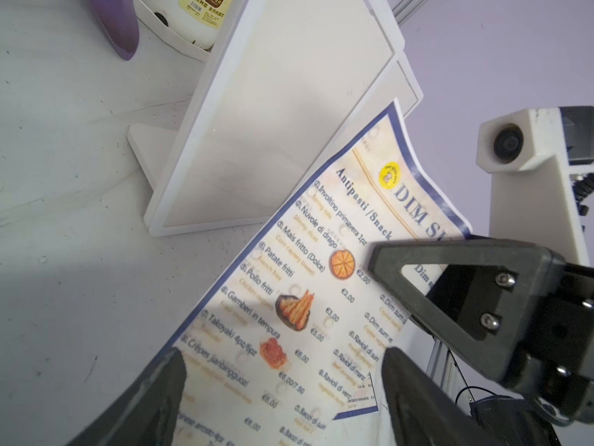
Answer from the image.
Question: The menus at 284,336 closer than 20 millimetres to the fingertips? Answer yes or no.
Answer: No

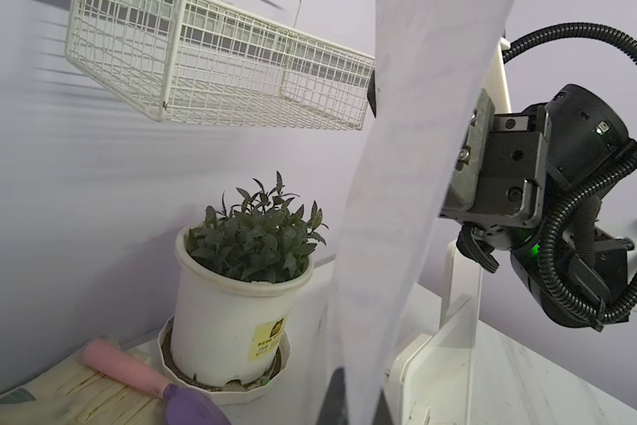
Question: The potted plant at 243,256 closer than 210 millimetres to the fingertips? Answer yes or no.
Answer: No

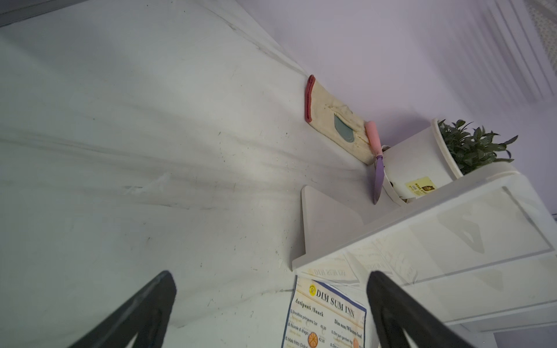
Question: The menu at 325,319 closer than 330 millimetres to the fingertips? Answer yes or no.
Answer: Yes

